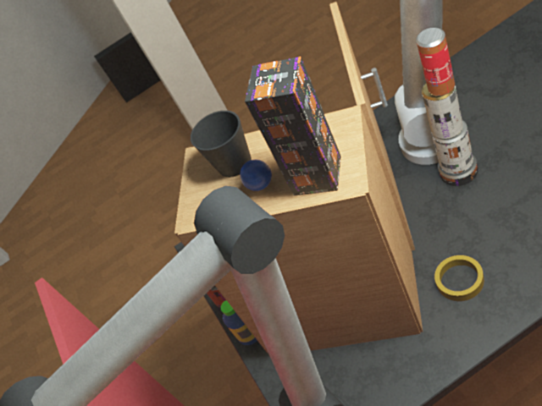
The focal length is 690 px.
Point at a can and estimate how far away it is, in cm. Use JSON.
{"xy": [443, 113], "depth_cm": 138.8}
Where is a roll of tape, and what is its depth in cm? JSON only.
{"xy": [456, 262], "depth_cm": 141.3}
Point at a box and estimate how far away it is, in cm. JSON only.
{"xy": [294, 126], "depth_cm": 95.3}
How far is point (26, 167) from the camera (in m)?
3.498
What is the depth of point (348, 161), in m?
1.086
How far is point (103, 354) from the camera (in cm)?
90.7
